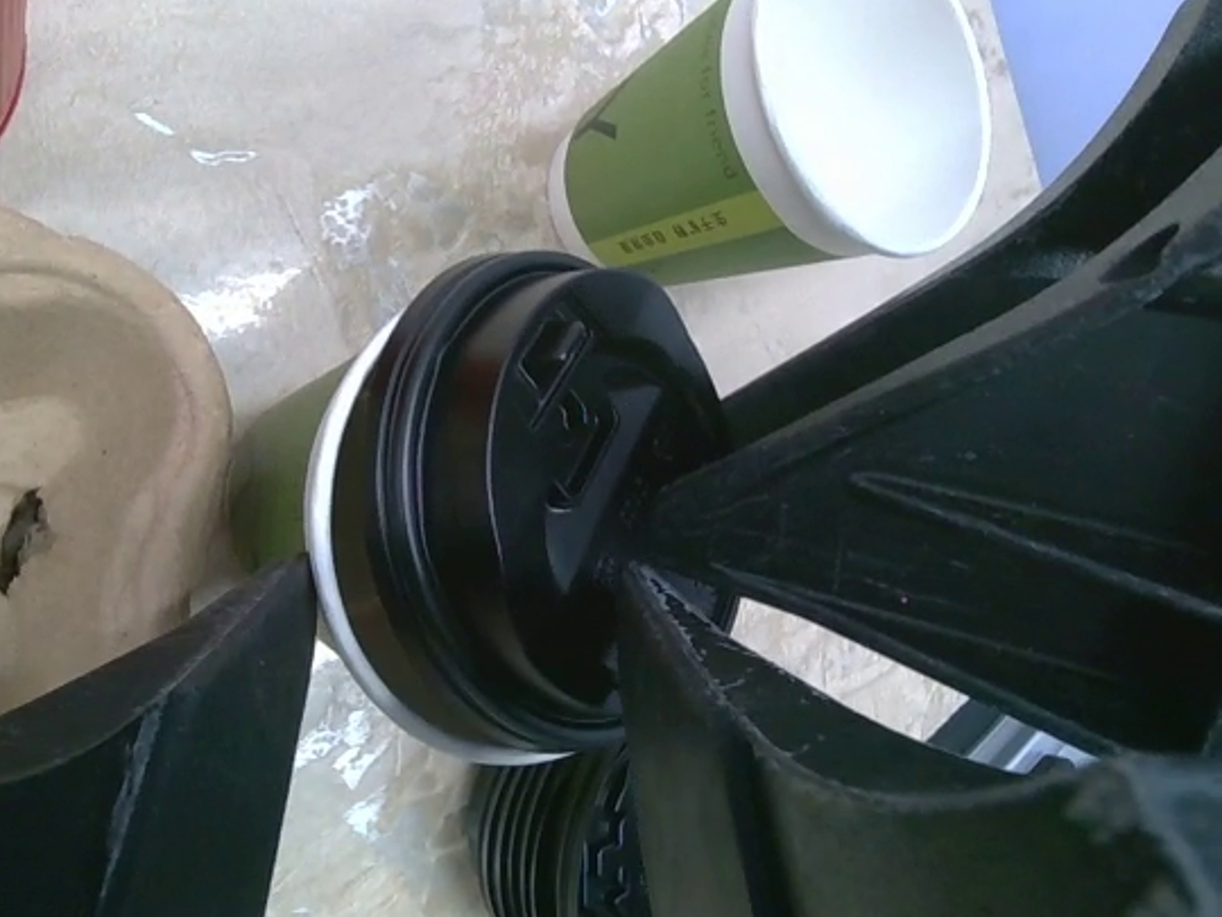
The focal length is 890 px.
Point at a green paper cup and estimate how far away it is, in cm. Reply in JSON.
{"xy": [811, 121], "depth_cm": 20.5}
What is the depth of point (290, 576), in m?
0.133
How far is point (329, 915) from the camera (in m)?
0.247
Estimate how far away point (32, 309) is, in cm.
15.1
